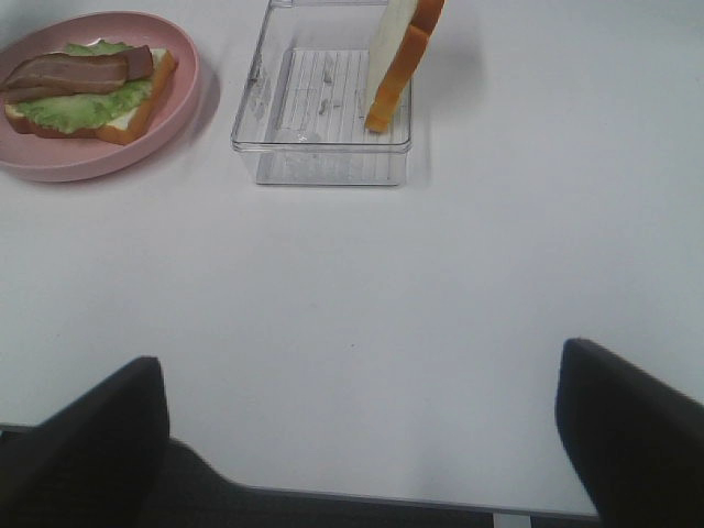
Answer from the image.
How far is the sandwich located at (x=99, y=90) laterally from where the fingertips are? Left by 0.200 m.
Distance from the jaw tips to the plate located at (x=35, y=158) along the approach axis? 0.354 m.
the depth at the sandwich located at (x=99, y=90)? 0.456 m.
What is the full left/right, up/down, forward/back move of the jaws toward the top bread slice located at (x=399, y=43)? Right by 0.040 m / up by 0.066 m / forward by 0.308 m.
